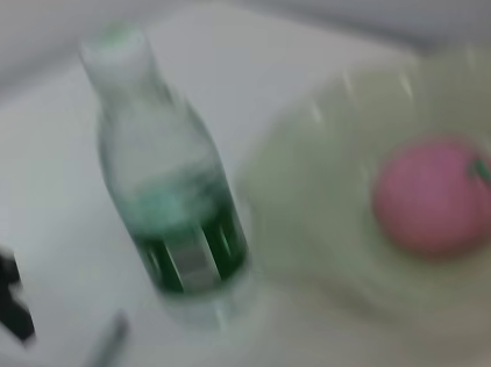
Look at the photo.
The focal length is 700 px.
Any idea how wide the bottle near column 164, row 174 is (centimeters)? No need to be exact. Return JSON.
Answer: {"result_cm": 6}
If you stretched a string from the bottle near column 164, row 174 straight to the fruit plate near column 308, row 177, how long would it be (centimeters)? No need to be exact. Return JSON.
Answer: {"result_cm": 13}
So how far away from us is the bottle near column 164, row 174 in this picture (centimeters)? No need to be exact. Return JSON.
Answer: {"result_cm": 34}
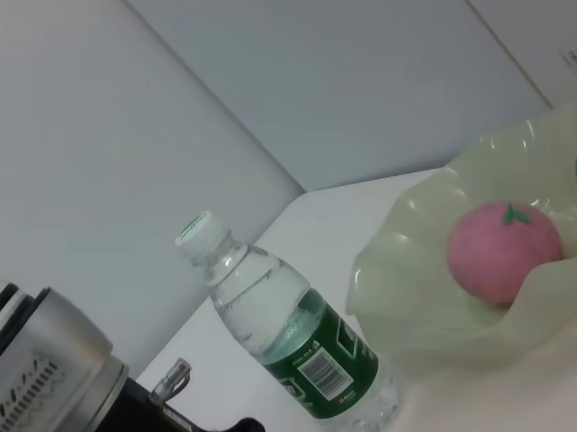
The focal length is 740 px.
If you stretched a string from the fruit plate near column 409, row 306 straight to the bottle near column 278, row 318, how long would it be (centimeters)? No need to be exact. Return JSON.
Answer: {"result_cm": 12}
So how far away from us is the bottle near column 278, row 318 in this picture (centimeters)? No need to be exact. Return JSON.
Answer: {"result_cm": 46}
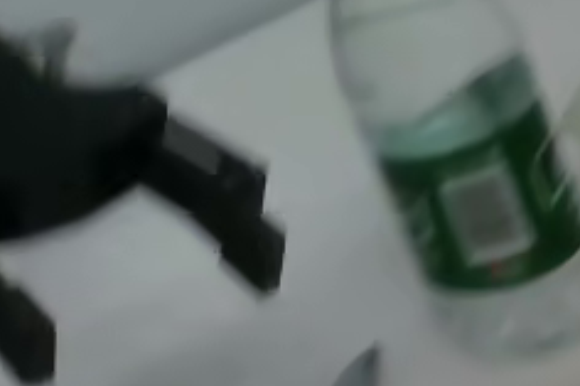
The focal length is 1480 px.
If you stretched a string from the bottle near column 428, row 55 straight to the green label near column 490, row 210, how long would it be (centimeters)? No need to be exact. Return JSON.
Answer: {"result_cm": 5}
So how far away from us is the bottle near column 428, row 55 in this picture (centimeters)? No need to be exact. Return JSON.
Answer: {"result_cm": 46}
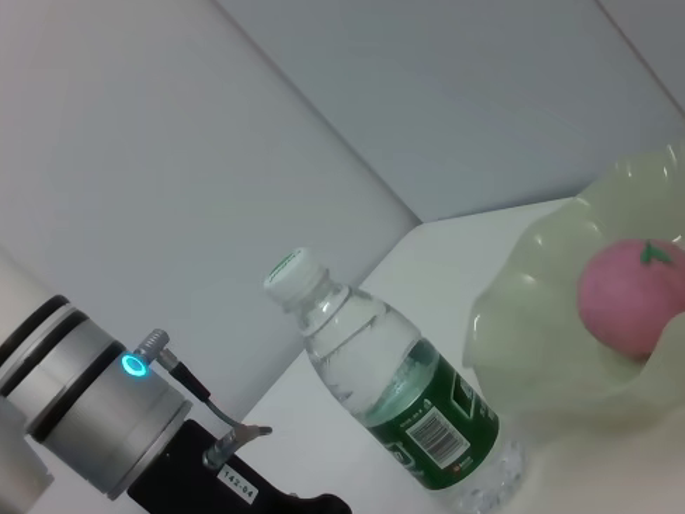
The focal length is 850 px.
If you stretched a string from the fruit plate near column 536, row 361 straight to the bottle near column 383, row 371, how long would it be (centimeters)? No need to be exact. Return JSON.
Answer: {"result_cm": 11}
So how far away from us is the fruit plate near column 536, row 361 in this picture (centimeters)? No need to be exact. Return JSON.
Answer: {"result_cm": 51}
